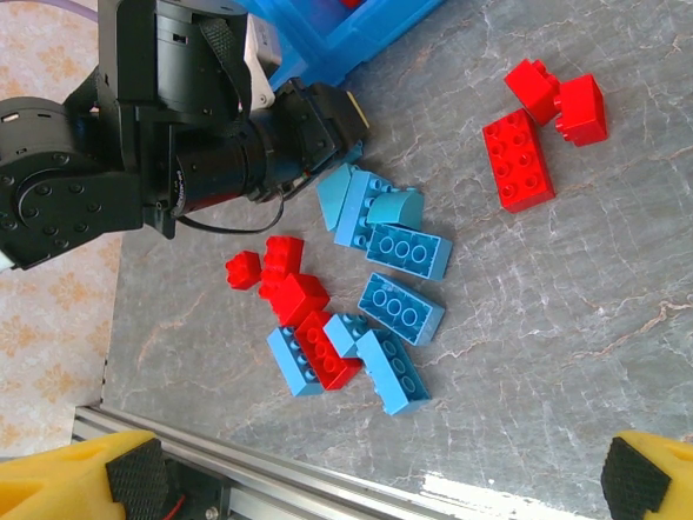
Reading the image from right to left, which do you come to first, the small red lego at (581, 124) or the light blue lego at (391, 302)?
the small red lego
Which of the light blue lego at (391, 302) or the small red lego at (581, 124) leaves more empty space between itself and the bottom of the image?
the small red lego
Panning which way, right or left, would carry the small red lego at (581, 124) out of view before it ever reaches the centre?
left
